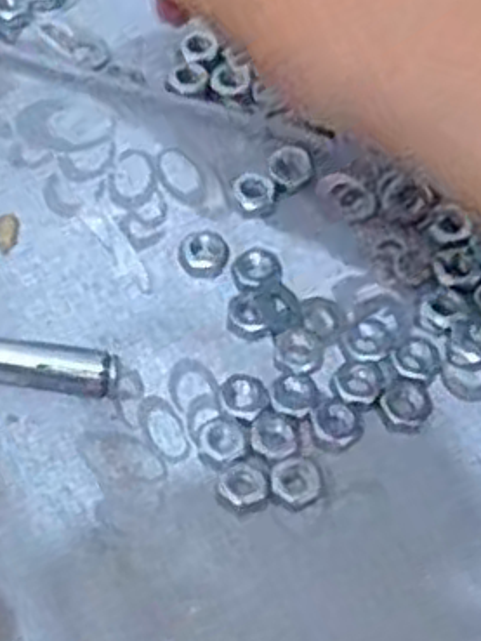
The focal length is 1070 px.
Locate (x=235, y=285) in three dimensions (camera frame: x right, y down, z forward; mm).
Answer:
(-2, -10, 316)

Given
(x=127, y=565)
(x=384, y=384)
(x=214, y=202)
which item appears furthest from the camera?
(x=214, y=202)

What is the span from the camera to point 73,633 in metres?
0.26

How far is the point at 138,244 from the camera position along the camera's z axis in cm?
32.4

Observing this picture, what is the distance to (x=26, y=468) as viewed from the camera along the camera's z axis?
0.28 meters

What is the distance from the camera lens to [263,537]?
0.28 metres

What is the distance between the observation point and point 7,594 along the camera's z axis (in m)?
0.26

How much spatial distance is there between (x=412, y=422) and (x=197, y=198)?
3.80 inches

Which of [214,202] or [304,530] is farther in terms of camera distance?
[214,202]

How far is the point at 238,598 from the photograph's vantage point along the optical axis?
0.27 m

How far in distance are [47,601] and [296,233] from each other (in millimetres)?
134

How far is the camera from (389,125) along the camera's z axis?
24.2 centimetres

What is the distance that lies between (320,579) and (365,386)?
5.7 cm

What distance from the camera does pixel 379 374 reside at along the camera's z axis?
30.2 centimetres

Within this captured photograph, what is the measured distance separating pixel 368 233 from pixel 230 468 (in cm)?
8.9

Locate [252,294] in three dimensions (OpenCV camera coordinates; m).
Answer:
(0.003, -0.007, 0.315)

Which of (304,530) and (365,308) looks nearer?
(304,530)

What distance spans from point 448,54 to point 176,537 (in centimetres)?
13.0

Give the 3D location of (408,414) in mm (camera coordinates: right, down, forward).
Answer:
(46, 26, 297)

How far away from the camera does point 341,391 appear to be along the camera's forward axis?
0.30 meters

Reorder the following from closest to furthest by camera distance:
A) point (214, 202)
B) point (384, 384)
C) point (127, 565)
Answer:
point (127, 565) < point (384, 384) < point (214, 202)

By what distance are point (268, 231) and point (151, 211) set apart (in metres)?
0.04
